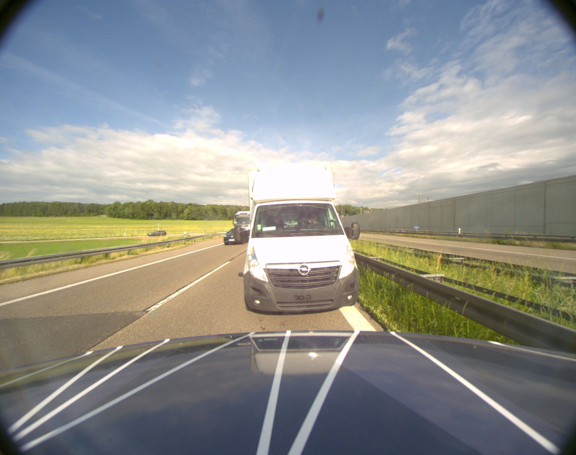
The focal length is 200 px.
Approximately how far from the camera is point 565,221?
17824 mm

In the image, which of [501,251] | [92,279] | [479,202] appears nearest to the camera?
[92,279]

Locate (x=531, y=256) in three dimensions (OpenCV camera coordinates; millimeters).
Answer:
(13113, 1430, 10952)

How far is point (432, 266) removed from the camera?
5.48m

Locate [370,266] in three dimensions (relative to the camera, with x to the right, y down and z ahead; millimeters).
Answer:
(1863, 839, 4650)

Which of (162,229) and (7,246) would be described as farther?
(162,229)

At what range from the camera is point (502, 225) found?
909 inches

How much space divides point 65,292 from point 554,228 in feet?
110

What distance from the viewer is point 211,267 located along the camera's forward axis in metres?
8.81

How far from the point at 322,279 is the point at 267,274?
0.82m

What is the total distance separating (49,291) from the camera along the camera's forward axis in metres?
6.08

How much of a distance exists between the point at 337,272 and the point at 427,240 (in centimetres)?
2451

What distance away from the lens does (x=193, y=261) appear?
10701 mm

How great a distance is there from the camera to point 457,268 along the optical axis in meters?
5.02

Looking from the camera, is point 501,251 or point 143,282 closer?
point 143,282

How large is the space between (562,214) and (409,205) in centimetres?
2254

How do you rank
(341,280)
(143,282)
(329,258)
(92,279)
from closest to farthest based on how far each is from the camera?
(341,280), (329,258), (143,282), (92,279)

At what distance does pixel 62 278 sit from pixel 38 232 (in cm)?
10863

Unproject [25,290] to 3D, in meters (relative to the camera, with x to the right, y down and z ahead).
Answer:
(-8.23, 1.88, 6.30)

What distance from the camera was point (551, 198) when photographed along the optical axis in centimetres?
1875

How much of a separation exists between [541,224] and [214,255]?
30.0 m

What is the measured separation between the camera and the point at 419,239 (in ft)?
83.4
